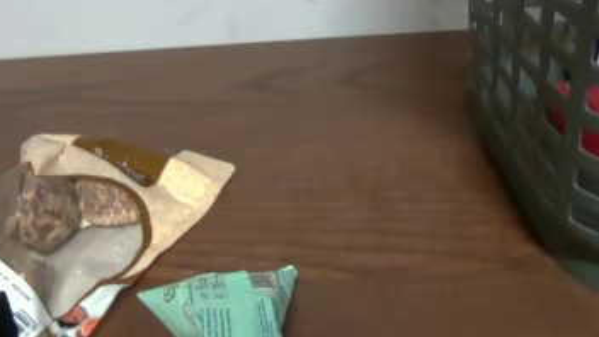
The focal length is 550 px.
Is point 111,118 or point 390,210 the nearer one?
point 390,210

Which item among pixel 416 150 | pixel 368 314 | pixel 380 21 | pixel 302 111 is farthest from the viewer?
pixel 380 21

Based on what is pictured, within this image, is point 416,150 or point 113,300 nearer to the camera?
point 113,300

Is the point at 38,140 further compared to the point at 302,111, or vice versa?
the point at 302,111

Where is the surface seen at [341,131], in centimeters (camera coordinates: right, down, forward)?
(3.4, -3.1, 45.9)

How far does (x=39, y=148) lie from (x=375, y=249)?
0.737 feet

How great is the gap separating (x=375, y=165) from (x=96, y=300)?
0.703 ft

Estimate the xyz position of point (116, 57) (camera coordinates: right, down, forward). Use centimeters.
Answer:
(-20.6, -12.5, 60.6)

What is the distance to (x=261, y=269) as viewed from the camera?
0.337m

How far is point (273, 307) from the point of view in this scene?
0.264 meters

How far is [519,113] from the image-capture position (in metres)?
0.334

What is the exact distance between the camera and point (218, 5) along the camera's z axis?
59.1 centimetres

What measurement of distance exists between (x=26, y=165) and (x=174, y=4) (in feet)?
1.017

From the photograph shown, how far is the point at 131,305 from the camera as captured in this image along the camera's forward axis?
317 millimetres

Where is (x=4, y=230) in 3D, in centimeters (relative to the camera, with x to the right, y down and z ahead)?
(-17.8, 3.8, 32.8)

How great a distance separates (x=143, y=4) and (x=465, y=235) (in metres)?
0.422

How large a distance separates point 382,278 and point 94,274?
0.168 metres

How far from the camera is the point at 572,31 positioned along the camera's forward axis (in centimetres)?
25.8

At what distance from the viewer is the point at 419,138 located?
444 millimetres

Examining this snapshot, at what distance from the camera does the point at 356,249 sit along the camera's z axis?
34.7 cm

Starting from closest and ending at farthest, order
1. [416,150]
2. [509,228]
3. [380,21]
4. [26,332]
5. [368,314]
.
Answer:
[26,332], [368,314], [509,228], [416,150], [380,21]

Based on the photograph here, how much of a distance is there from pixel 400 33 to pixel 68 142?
1.277 ft

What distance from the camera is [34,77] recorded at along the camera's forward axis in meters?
0.571
